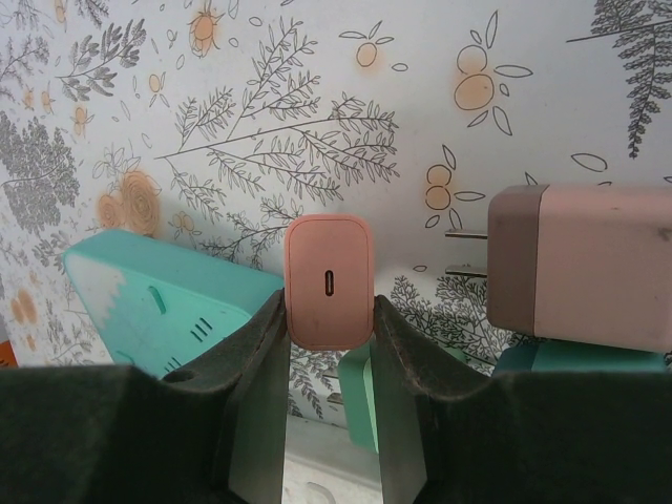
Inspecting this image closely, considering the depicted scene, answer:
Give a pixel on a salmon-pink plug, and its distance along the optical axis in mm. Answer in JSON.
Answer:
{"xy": [329, 281], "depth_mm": 127}

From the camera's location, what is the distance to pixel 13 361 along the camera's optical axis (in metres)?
0.561

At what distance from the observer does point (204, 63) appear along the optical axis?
198mm

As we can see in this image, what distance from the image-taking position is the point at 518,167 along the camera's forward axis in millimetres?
132

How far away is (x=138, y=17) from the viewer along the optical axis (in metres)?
0.216

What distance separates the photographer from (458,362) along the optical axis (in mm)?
85

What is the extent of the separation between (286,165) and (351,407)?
107 mm

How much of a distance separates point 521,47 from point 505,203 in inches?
1.93

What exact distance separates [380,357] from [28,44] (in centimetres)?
34.4

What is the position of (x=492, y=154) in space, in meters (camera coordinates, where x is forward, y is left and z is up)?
(0.135, -0.051, 0.031)

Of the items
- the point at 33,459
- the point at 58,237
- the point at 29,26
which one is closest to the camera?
the point at 33,459

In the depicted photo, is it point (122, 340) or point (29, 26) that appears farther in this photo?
point (29, 26)

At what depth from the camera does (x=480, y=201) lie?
0.465ft

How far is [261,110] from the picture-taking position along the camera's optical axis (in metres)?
0.185

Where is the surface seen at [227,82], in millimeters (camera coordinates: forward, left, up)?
(193, 52, 79)

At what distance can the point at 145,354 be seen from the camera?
22.9 centimetres

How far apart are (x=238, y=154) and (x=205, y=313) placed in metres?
0.077

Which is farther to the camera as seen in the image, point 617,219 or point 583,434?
point 617,219
